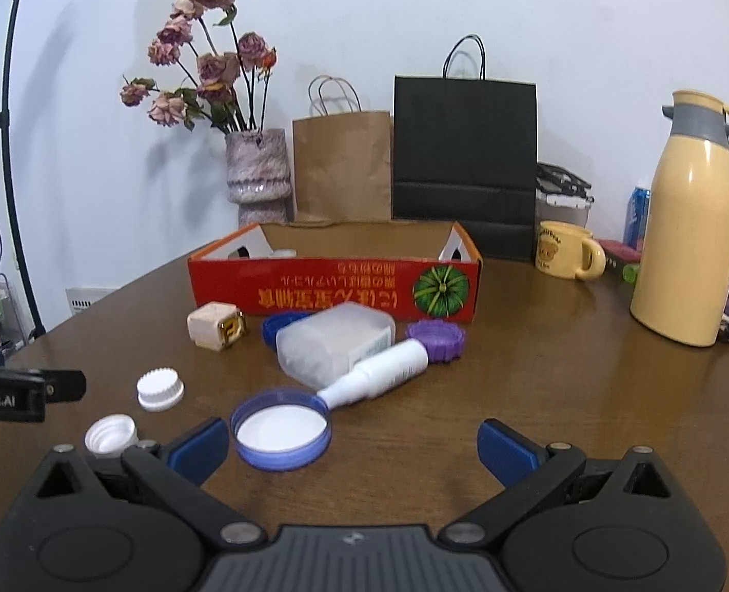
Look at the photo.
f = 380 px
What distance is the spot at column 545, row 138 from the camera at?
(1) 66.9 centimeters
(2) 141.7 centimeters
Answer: (1) 66.9 centimeters
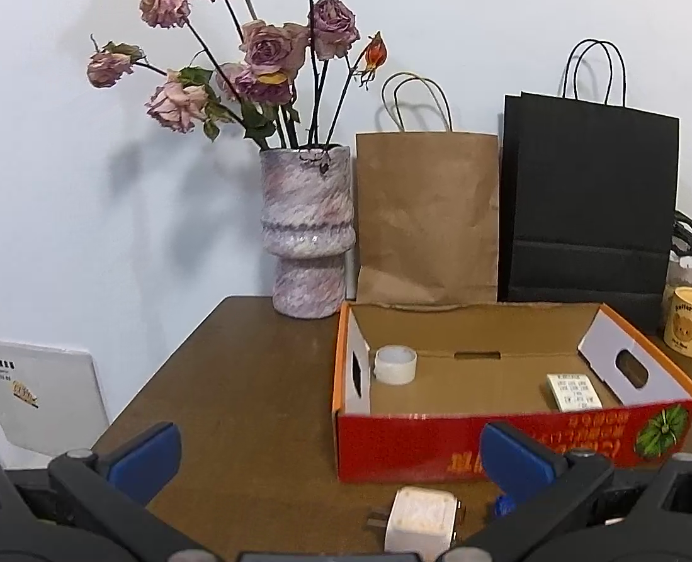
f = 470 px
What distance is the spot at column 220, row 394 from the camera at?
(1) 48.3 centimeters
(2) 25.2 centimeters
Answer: (1) 48.3 centimeters
